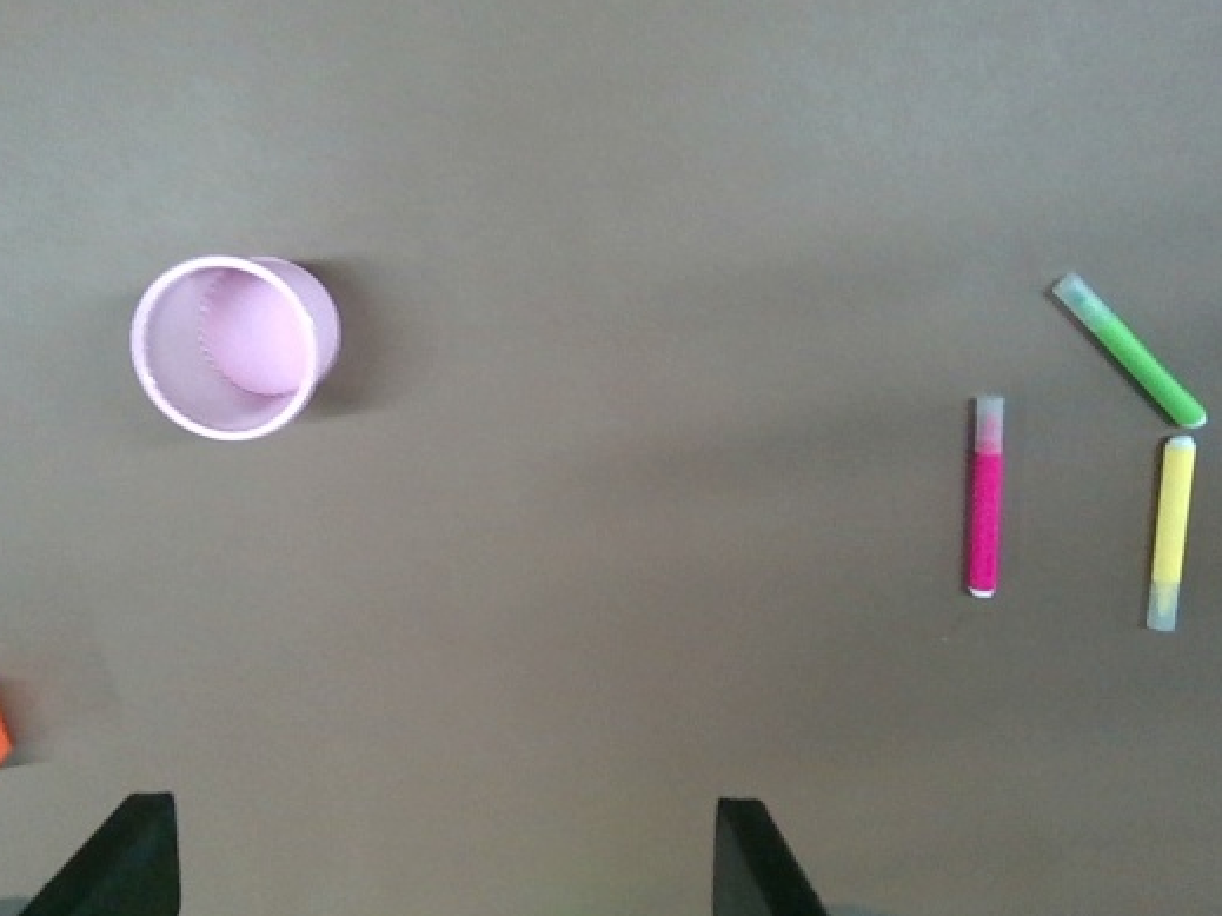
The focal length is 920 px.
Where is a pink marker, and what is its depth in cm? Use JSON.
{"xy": [985, 500], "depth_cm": 57.7}
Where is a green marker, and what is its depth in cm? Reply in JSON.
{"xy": [1074, 293], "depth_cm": 54.7}
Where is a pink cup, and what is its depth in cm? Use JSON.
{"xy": [231, 335], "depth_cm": 52.8}
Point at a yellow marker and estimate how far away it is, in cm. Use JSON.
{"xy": [1180, 453], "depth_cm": 57.1}
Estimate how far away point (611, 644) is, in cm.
60.4
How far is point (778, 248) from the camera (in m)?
0.535
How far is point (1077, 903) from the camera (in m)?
0.677
